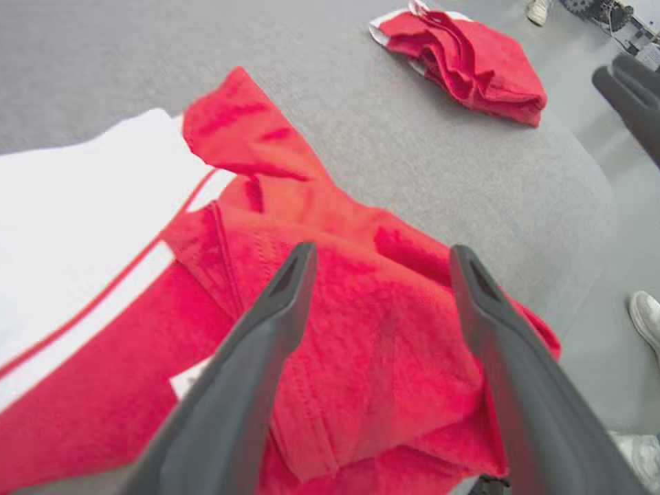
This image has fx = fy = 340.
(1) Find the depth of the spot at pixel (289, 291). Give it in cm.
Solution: 8.8 cm
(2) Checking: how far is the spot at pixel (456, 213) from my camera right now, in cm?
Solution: 25.8 cm
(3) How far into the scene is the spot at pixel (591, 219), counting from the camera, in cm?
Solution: 34.3 cm
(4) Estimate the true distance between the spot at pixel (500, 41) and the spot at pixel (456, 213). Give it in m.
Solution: 0.257 m
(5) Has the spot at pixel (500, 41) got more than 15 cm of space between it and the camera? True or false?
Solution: true
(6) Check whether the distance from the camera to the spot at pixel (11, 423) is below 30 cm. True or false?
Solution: true
